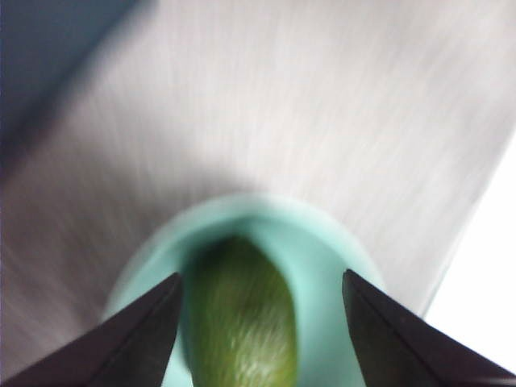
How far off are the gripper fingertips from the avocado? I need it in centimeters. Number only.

4.0

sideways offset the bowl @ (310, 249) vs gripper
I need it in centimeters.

2.4 to the right

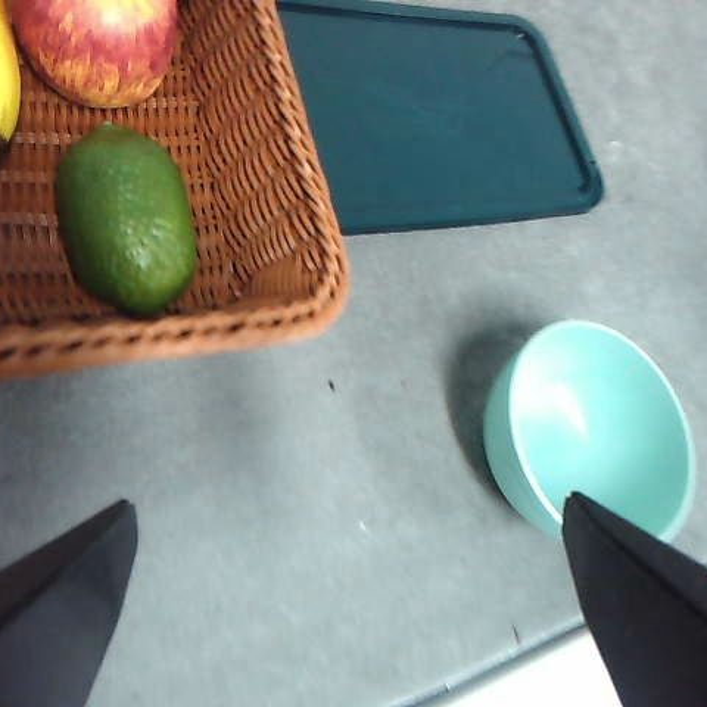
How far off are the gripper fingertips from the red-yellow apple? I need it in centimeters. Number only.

25.3

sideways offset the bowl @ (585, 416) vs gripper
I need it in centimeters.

14.2 to the right

